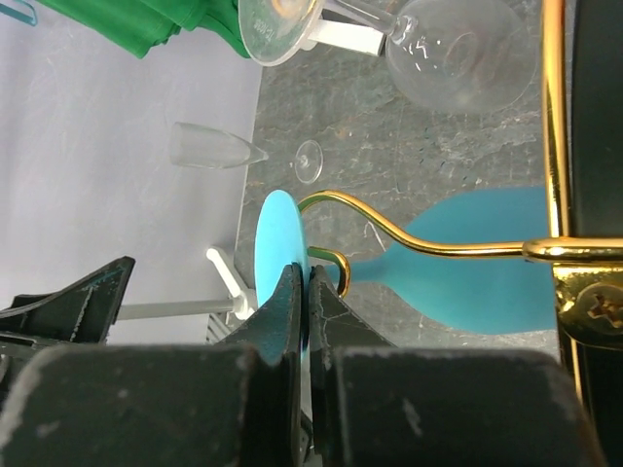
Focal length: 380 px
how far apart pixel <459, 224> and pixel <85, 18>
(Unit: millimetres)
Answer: 530 mm
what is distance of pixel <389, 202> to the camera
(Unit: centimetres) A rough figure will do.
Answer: 47 cm
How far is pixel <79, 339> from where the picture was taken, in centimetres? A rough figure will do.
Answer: 32 cm
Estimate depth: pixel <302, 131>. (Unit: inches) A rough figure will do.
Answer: 24 in
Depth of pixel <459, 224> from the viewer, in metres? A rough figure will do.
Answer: 0.17 m
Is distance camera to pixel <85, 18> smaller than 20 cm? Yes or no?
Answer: No
